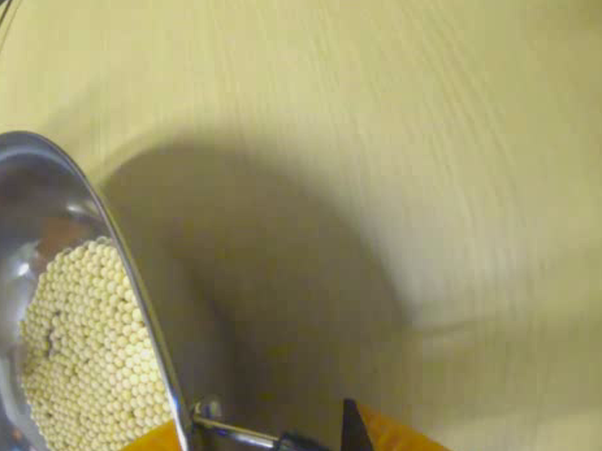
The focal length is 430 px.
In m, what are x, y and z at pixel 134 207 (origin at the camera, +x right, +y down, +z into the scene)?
(-0.107, -0.014, 0.254)

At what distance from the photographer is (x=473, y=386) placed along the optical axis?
0.541 ft

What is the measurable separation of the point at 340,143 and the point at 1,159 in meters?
0.179

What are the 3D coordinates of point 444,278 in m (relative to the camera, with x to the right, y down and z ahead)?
(0.064, 0.026, 0.176)

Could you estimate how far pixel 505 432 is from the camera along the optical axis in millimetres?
155

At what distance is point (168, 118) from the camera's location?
0.823 feet

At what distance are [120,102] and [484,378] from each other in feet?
0.989

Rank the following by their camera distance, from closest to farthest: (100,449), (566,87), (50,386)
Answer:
(566,87) < (100,449) < (50,386)

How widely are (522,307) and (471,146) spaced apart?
0.275 ft

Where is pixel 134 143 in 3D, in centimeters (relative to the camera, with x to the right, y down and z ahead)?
(-11.1, -6.3, 26.1)

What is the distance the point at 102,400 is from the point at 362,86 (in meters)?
0.243

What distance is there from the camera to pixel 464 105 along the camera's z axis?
0.584 ft

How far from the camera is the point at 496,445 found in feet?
0.509

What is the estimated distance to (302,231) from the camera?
20.6cm

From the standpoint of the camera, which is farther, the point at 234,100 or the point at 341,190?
the point at 234,100

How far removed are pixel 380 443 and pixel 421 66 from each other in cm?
18.5

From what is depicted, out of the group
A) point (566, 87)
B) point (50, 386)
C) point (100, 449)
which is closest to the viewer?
point (566, 87)

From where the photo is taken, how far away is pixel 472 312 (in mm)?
169

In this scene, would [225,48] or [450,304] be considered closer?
[450,304]

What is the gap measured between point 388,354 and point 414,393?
2.5 centimetres

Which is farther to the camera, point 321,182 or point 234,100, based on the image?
point 234,100

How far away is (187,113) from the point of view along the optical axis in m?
0.244

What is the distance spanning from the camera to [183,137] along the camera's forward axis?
24.3cm
